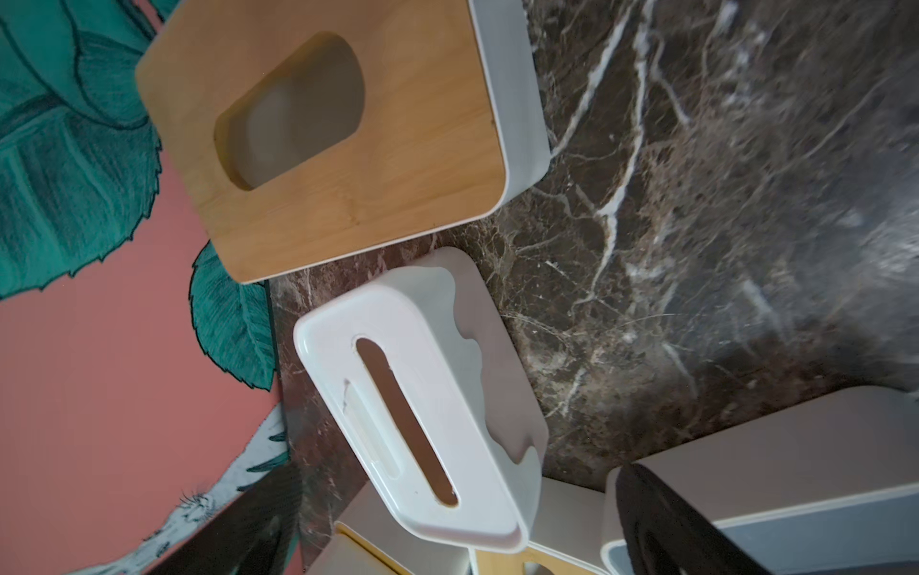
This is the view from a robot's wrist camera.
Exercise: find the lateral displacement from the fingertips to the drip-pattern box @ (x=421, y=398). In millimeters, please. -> left 22 millimeters
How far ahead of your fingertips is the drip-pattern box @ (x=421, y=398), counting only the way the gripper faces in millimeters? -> roughly 89 millimeters
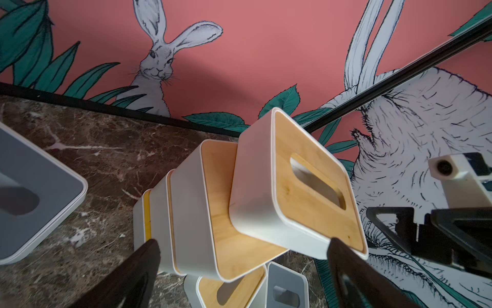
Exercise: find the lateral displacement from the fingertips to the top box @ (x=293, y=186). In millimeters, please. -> right 47 millimeters
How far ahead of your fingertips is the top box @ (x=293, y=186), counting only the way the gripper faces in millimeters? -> roughly 65 millimeters
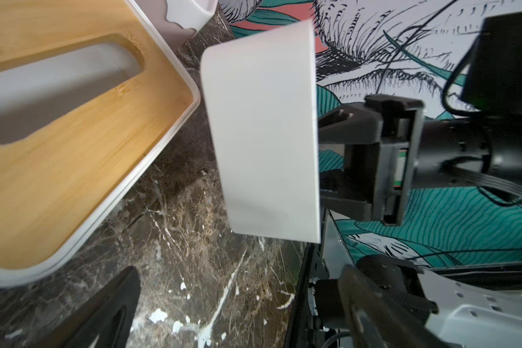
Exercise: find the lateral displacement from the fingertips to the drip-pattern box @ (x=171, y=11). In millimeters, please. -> left 63 millimeters
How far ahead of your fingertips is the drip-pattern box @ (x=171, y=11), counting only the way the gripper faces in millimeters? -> roughly 176 millimeters
